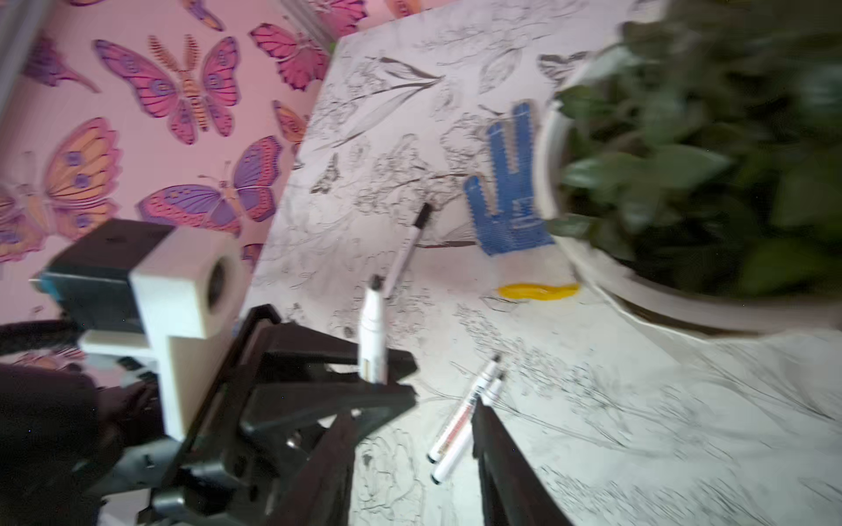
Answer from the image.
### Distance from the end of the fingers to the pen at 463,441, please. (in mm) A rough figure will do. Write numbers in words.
two hundred forty-one millimetres

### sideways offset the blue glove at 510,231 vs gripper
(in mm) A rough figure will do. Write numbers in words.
one hundred nine millimetres to the right

